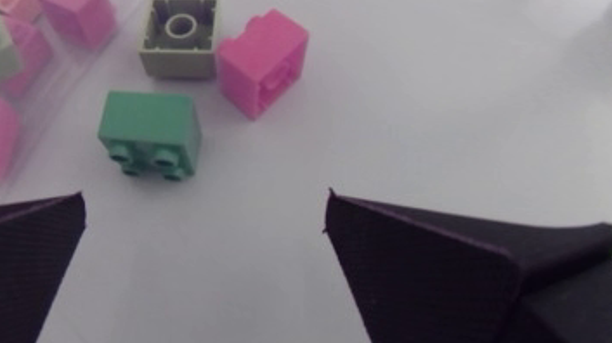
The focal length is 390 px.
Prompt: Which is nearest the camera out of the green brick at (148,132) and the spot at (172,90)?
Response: The green brick at (148,132)

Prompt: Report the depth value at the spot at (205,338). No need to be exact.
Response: Approximately 13 cm

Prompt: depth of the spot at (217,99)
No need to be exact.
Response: Approximately 16 cm

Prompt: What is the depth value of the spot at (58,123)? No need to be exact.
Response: Approximately 15 cm

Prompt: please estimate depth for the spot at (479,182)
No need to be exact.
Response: Approximately 17 cm

